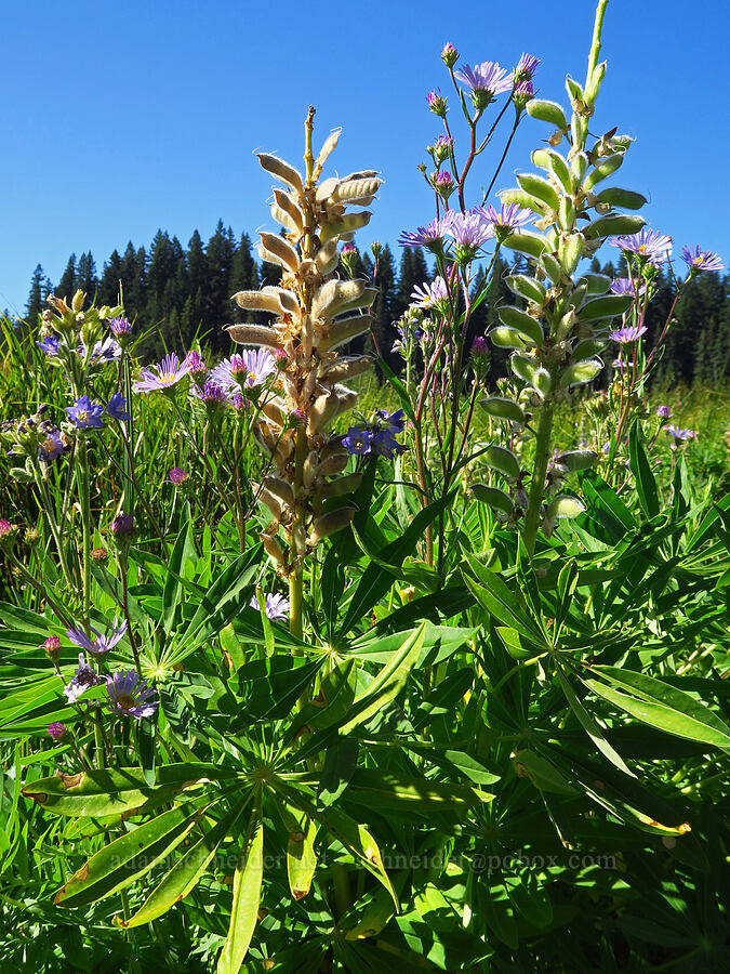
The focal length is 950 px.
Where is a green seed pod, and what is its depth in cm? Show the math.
Pixel: (613, 226)
Edges: (583, 231), (646, 221)
Size in pixels = √((646 − 583)² + (231 − 221)²) = 64 px
True size ≈ 3.0 cm
Distance from the camera = focal length × true size / size in pixels = 950 × 3.0 / 64 = 44.5 cm
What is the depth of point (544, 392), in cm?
46.1
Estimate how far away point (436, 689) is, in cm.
49.7
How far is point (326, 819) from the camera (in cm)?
43.1
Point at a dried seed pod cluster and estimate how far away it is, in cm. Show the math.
Pixel: (308, 350)
Edges: (299, 570), (334, 132)
Size in pixels = √((334 − 299)² + (570 − 132)²) = 439 px
True size ≈ 20.9 cm
Distance from the camera = focal length × true size / size in pixels = 950 × 20.9 / 439 = 45.2 cm
